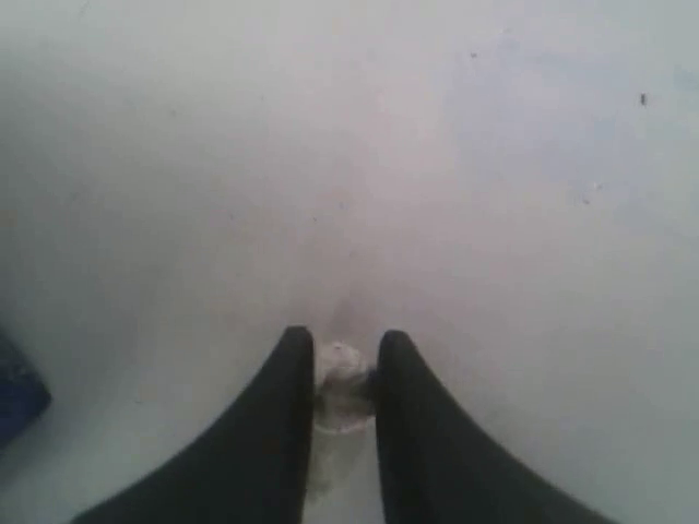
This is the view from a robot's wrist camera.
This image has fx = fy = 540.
**How far does point (258, 142) sit from the whitish scrap at (342, 382) (centimetres)? Digits only.**
6.4

**which of point (46, 156) and the whitish scrap at (342, 382) does the camera see from farther away**
point (46, 156)

**Would you say point (558, 118) sits under 7cm away from the camera?**
No

**Does the gap between the lens and point (258, 142) exceed 30cm?**
No

**Measure point (46, 156) to point (135, 298), straight line. In centimetres, please. Digits only.**
4.5

**Is point (87, 407) out past 7cm from the camera?**
Yes

